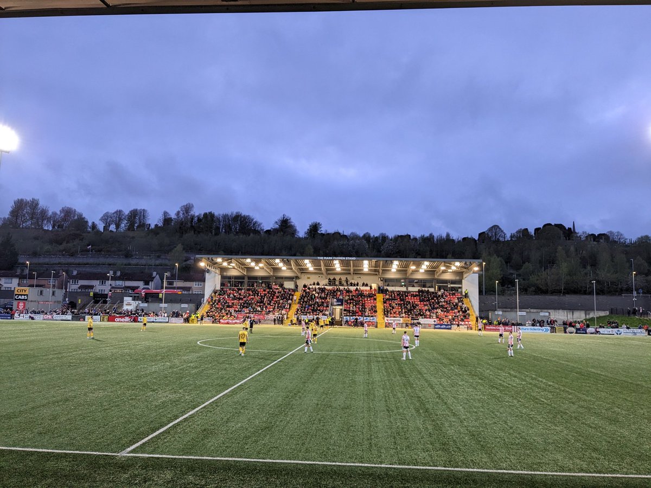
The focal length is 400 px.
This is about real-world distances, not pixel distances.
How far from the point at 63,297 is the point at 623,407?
288 ft

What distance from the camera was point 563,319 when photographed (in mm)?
69688

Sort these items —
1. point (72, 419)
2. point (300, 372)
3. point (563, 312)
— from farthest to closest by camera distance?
point (563, 312), point (300, 372), point (72, 419)

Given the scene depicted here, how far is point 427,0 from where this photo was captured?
169 inches

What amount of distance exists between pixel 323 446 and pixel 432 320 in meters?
53.0

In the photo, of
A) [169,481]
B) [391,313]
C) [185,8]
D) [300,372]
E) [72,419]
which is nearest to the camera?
[185,8]

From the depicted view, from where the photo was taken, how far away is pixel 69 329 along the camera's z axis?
3606 cm

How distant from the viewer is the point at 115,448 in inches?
275

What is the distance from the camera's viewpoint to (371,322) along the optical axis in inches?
2239

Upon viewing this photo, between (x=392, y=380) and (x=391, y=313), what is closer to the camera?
(x=392, y=380)

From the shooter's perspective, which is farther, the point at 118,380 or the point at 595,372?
the point at 595,372

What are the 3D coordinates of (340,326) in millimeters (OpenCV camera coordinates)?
(2115, 11728, 56625)

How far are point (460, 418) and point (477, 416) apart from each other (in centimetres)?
52

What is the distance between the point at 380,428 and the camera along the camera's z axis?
8539 mm

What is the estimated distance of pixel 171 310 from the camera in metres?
66.9

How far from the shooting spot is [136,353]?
20344 millimetres

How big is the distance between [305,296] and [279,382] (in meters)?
50.8

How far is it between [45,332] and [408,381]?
3110 cm

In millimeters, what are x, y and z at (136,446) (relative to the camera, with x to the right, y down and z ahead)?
(-3344, 3594, 7086)

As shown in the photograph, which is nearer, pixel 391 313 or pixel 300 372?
pixel 300 372

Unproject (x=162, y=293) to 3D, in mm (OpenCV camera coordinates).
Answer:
(-28109, 8559, 68875)

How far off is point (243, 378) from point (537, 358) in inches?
670

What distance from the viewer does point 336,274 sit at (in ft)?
226
